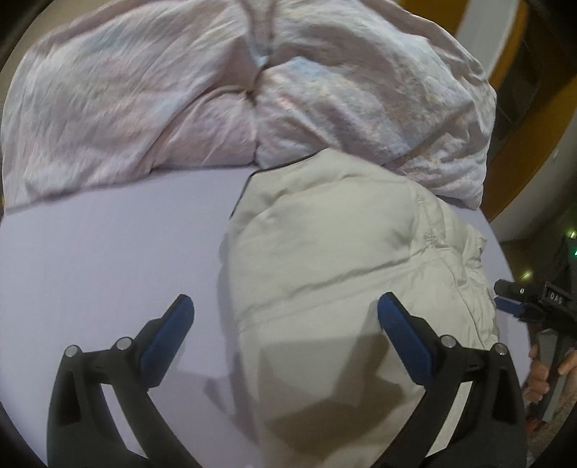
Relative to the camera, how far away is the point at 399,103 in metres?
0.262

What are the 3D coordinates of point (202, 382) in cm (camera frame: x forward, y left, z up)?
(12.0, 5.9, -10.3)

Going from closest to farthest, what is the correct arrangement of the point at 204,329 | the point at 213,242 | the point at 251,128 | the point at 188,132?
the point at 204,329
the point at 213,242
the point at 188,132
the point at 251,128

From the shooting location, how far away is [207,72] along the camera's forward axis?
0.698 ft

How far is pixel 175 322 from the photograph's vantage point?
0.085m

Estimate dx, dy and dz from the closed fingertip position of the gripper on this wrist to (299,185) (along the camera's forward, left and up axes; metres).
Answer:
(0.017, -0.008, 0.068)

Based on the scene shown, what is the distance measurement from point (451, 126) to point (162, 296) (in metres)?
0.503

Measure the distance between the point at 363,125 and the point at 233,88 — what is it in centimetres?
19.7

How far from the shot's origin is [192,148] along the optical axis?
26.4cm

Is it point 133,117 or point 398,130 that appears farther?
point 398,130

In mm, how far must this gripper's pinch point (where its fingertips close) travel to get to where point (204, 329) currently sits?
80

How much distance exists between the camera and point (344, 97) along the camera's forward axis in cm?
26.2

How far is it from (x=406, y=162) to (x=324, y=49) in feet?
0.788

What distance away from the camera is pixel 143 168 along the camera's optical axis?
0.844ft

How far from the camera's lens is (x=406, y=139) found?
0.993 ft

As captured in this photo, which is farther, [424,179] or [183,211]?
[424,179]

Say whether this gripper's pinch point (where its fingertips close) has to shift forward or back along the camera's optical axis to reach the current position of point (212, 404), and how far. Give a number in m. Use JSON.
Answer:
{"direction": "back", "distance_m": 0.022}

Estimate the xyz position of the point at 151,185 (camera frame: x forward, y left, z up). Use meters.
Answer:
(0.251, 0.182, 0.065)

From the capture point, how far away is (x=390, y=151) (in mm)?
313

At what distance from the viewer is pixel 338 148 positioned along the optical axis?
1.003ft

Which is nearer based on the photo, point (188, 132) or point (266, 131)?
point (188, 132)

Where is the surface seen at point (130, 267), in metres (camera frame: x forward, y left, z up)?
(0.172, 0.151, -0.032)

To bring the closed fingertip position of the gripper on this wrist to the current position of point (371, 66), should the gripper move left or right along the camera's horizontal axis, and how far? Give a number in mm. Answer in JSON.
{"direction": "right", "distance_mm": 121}

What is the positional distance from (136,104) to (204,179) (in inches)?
5.79

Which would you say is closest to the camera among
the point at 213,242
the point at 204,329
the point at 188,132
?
the point at 204,329

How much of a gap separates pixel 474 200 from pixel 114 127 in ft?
2.412

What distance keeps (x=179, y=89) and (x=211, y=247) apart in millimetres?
208
